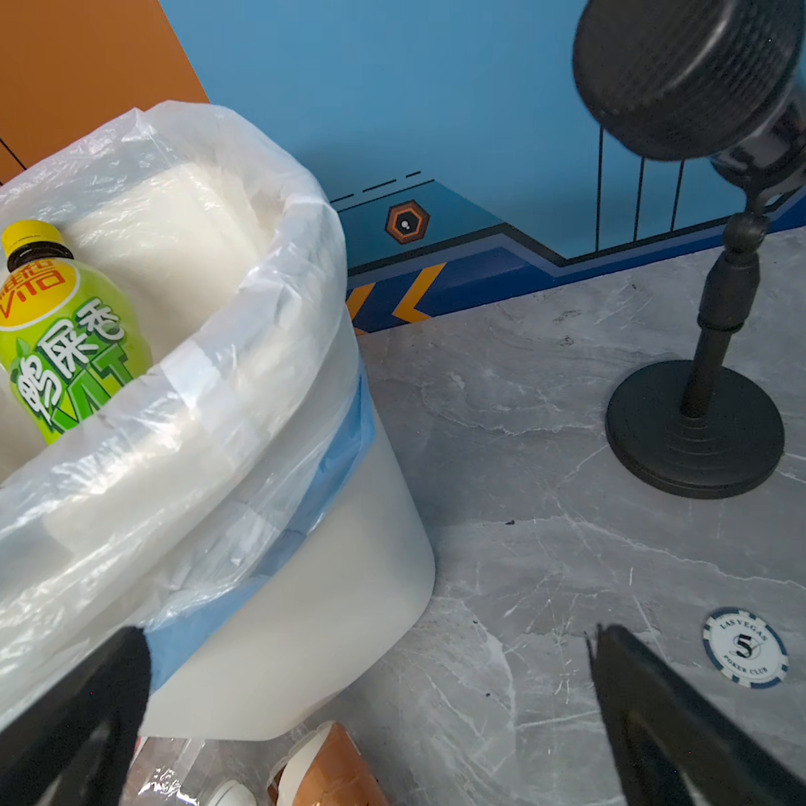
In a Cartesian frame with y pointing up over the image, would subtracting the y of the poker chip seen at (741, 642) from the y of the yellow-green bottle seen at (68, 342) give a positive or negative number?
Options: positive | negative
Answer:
positive
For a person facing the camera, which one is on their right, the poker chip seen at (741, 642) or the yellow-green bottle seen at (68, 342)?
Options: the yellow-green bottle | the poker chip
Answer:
the yellow-green bottle
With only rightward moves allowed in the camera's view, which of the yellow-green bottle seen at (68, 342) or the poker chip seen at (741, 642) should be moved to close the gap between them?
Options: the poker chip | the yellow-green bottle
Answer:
the yellow-green bottle
